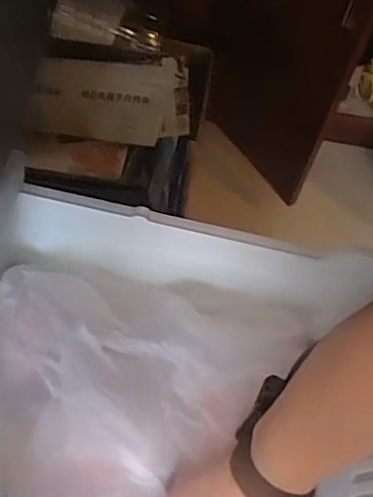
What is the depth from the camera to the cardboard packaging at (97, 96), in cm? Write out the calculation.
Opposite edges: (30, 101), (189, 101)
Physical size parallel to the image plane ≈ 22.0 cm
Size in pixels = 189 - 30 = 159 px
Focal length ≈ 570 px
Distance = focal length × physical size / size in pixels = 570 × 22.0 / 159 = 78.9 cm
